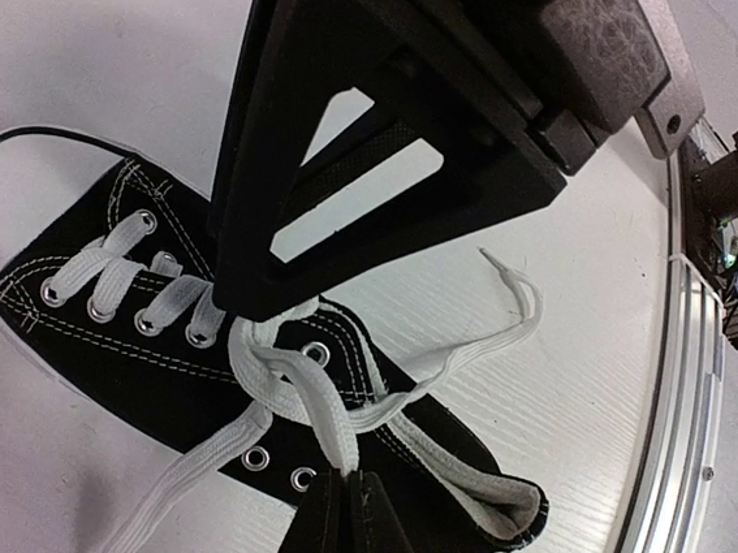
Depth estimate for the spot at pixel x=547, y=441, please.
Looking through the camera, the spot at pixel x=547, y=441 is about 21.7 centimeters away.
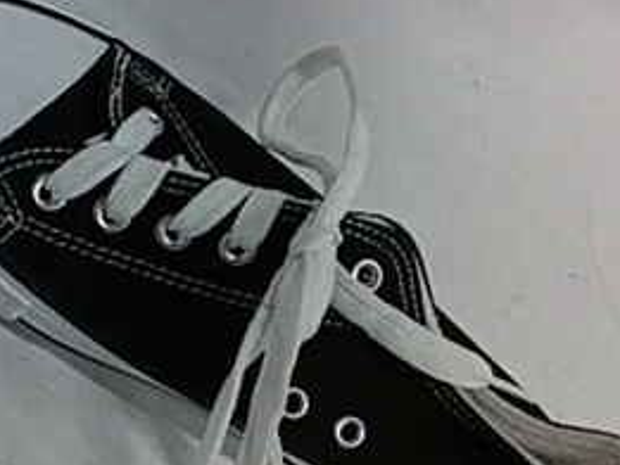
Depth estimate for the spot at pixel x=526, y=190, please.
Looking through the camera, the spot at pixel x=526, y=190 is about 32.5 centimeters away.
